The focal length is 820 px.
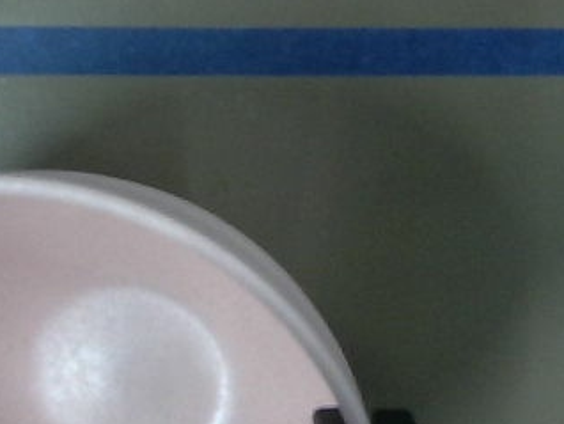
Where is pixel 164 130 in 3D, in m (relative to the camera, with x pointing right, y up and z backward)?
(-0.025, 0.017, -0.175)

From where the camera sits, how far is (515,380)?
0.19 meters

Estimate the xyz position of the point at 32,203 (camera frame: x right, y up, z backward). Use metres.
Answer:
(-0.045, 0.002, -0.152)

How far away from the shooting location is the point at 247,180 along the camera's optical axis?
178 millimetres

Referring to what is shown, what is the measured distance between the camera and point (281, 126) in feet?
0.57

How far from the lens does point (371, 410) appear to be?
193mm

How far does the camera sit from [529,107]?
0.17 metres

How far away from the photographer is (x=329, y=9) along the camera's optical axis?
0.17 meters

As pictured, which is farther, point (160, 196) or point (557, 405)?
point (557, 405)

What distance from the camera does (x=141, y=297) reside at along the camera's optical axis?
0.18m

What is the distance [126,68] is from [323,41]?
41mm

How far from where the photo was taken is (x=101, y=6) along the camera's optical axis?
167 mm

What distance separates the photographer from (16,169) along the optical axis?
0.582ft

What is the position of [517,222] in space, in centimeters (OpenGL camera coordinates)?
(5.2, -0.2, -18.0)

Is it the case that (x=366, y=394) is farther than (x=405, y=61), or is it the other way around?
(x=366, y=394)

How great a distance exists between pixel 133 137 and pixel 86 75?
0.02 m

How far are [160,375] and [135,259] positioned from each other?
0.099 ft

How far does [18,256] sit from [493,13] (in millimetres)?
108

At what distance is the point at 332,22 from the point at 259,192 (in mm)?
39

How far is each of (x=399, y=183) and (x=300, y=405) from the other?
0.167 feet

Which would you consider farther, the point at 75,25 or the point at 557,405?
the point at 557,405
